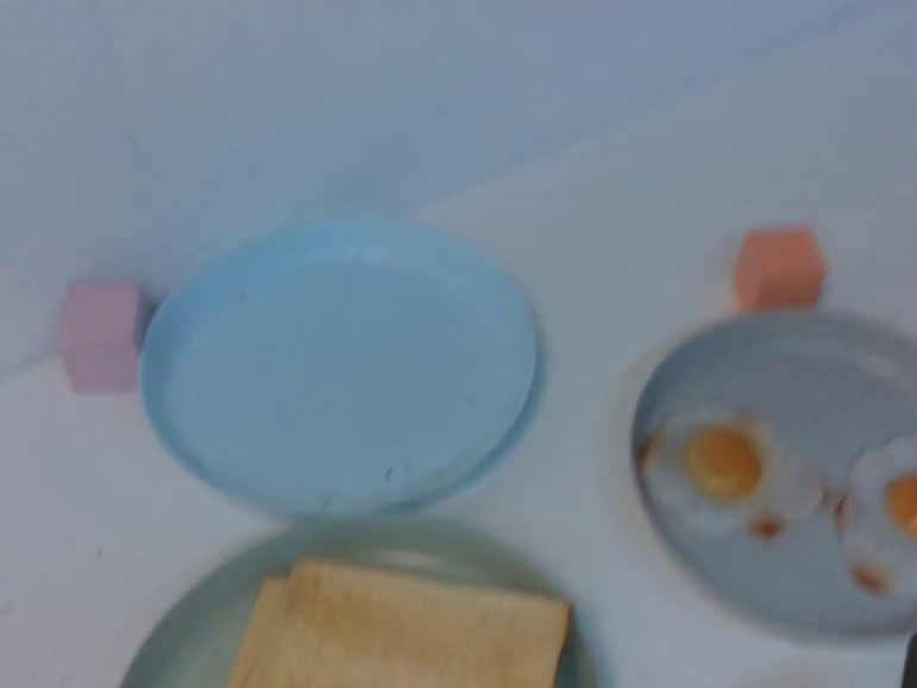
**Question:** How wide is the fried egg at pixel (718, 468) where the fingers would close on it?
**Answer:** Best guess: 76 millimeters.

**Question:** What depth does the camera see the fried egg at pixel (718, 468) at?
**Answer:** Depth: 497 millimeters.

